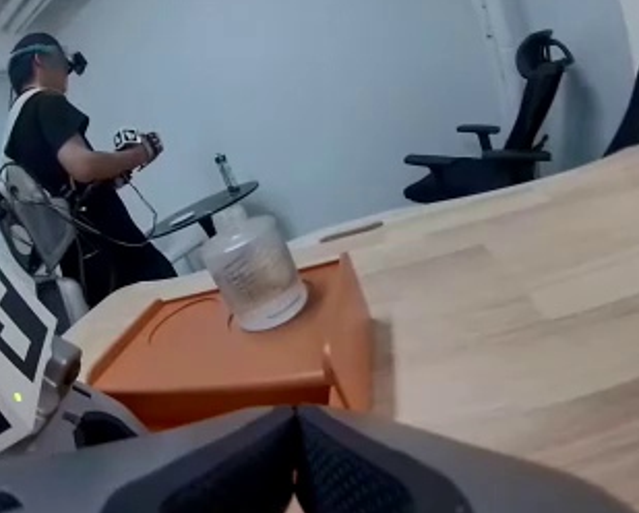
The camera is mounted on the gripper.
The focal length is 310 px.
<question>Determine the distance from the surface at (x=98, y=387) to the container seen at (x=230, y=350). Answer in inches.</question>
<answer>around 5.4 inches</answer>
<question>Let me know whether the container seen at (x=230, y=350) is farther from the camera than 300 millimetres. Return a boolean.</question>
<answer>false</answer>
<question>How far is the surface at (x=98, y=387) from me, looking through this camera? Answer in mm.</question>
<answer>around 232 millimetres</answer>
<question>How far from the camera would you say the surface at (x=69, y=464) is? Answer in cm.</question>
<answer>around 6.3 centimetres</answer>
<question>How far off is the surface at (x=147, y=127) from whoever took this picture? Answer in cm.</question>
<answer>around 204.0 centimetres</answer>
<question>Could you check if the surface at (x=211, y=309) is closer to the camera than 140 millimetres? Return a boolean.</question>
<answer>false</answer>
